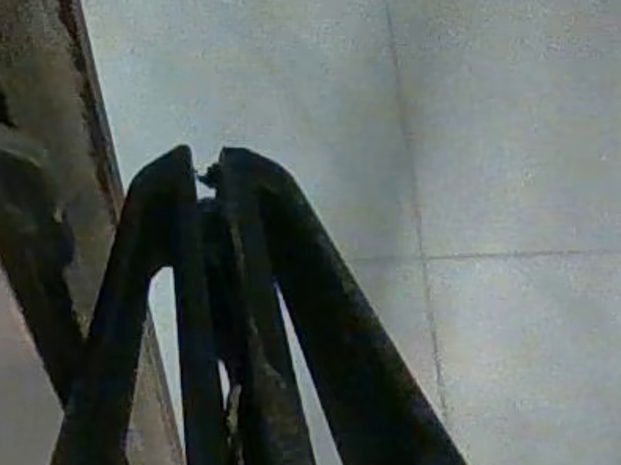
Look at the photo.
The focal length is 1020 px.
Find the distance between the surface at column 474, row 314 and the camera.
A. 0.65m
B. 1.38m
B

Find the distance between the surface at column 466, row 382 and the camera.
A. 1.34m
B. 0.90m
A

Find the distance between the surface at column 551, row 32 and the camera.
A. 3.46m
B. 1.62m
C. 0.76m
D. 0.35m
B

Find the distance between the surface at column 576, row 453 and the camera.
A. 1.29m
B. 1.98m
A

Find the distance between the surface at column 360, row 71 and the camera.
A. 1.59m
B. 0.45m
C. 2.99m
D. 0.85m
A

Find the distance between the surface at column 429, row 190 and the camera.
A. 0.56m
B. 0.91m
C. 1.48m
C

